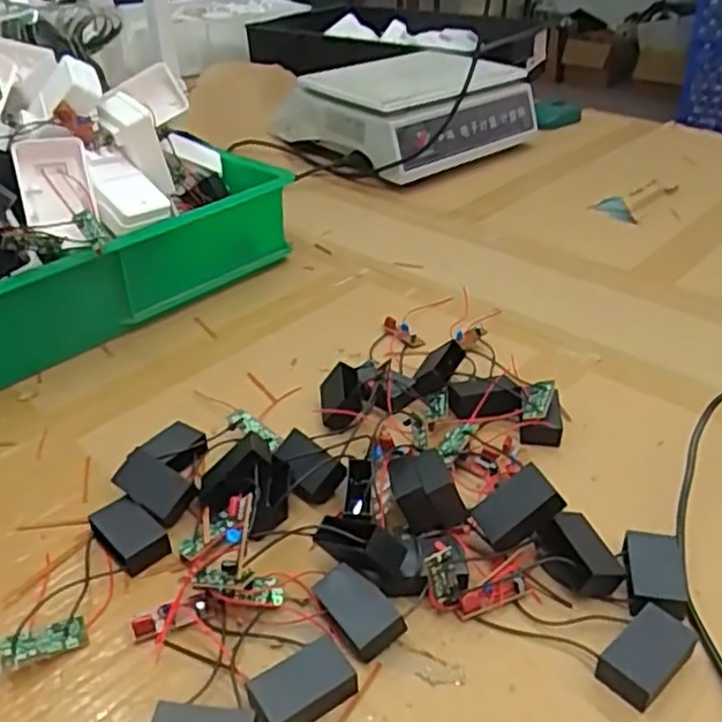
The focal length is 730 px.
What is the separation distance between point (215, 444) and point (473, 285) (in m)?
0.317

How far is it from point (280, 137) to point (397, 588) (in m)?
0.803

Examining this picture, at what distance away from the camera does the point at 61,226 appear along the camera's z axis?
0.576m

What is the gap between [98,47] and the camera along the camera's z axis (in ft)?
4.214

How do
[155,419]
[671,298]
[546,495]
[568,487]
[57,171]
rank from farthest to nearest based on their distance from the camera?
[671,298] > [57,171] > [155,419] > [568,487] > [546,495]

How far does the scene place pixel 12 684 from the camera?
15.04 inches

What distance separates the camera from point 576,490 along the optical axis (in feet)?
1.596

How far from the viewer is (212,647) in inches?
15.82

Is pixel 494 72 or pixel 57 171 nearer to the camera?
pixel 57 171

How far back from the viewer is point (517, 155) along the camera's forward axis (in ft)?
3.469

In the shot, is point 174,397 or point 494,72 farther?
point 494,72

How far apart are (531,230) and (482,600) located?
0.546 m

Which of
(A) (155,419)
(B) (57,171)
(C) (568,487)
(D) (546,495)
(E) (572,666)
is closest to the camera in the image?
(E) (572,666)

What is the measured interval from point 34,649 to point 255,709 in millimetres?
128

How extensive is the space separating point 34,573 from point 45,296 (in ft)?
0.787

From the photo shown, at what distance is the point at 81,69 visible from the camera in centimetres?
66.1

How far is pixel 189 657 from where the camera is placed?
39.4 centimetres

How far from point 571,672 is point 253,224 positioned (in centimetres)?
51.5

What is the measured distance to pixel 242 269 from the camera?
0.747 m

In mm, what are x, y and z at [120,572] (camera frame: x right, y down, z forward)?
(-141, 124, 430)

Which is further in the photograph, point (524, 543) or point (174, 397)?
point (174, 397)

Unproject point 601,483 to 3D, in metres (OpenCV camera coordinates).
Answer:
(0.163, 0.083, 0.497)

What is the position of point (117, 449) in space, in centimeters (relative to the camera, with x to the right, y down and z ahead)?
(-17.8, 6.4, 53.4)
